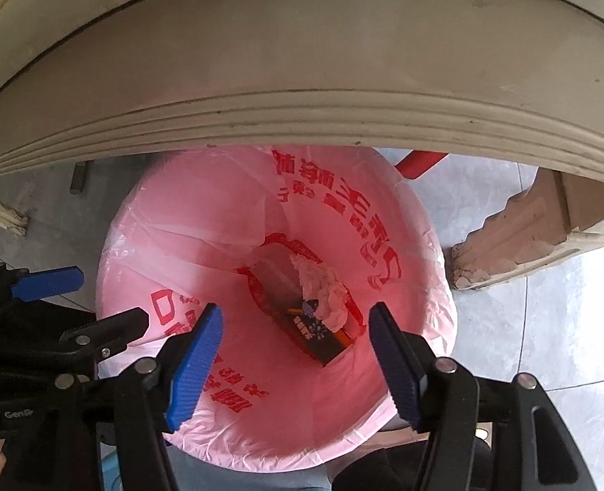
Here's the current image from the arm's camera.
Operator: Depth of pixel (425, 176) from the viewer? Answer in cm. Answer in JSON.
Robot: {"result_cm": 45}
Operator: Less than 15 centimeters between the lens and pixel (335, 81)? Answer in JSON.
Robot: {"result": true}
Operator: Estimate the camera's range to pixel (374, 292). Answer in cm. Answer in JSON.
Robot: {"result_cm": 27}
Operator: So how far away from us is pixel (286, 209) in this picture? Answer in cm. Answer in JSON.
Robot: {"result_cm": 32}
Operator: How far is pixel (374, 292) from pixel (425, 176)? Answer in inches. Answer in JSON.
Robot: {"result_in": 11}
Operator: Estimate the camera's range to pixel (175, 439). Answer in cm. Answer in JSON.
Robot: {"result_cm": 16}
